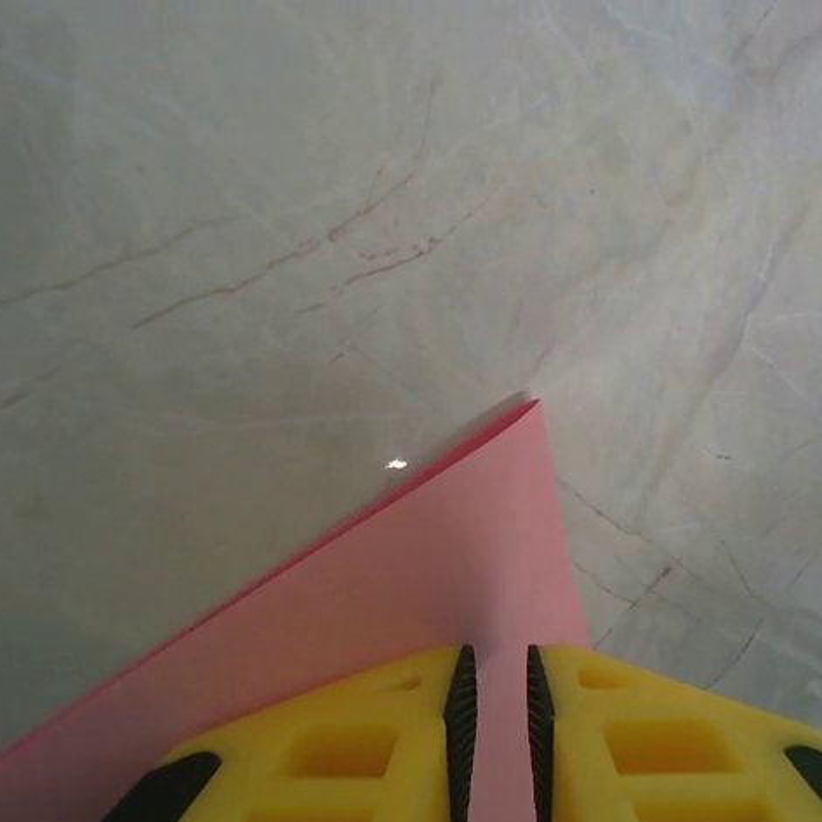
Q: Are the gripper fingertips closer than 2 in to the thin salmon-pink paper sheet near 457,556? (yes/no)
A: Yes.
